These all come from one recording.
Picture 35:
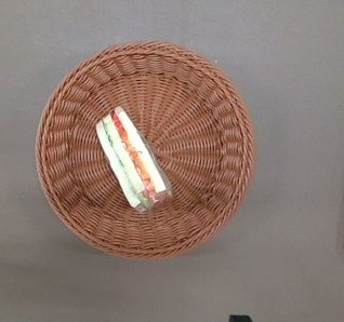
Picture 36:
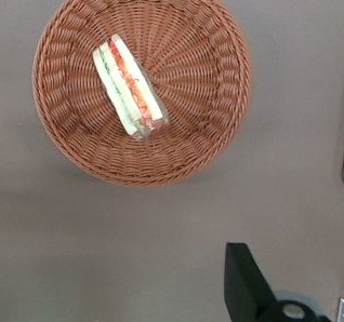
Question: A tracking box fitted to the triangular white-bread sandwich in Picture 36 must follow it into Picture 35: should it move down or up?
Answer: down

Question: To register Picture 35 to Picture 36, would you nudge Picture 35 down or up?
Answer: up

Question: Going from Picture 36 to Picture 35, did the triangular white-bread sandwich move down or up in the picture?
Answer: down

